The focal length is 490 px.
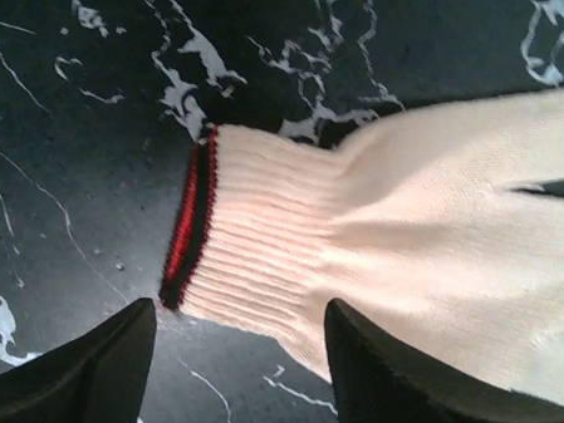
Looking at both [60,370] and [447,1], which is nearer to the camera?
[60,370]

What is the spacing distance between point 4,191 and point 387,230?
0.139m

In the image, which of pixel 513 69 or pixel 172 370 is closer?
pixel 513 69

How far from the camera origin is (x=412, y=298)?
7.52 inches

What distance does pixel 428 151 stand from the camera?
17.1cm

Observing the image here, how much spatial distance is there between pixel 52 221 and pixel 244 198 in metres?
0.072

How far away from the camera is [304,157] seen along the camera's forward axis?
0.541 feet

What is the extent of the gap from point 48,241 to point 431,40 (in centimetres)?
15.0

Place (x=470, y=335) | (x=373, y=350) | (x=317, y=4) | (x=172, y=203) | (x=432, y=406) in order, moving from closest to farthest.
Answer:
1. (x=432, y=406)
2. (x=373, y=350)
3. (x=317, y=4)
4. (x=172, y=203)
5. (x=470, y=335)

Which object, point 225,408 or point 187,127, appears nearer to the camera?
point 187,127

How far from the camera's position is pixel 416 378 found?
0.084 metres

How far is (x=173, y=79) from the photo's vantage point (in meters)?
0.160

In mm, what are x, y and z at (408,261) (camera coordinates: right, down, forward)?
(47, 19, 185)

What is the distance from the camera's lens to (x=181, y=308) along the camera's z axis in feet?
0.629

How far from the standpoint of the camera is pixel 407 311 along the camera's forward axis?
7.61 inches

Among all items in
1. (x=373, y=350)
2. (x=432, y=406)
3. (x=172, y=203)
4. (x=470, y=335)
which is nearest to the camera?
(x=432, y=406)

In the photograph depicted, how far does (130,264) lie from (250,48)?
0.091 metres

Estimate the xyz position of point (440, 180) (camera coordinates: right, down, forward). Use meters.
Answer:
(0.055, -0.011, 0.176)

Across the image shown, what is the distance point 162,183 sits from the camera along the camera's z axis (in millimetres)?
173

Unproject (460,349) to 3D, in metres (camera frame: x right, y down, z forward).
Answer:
(0.072, 0.056, 0.199)

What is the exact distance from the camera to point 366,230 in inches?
7.05

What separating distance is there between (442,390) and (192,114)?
0.391 feet

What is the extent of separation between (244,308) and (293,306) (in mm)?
19
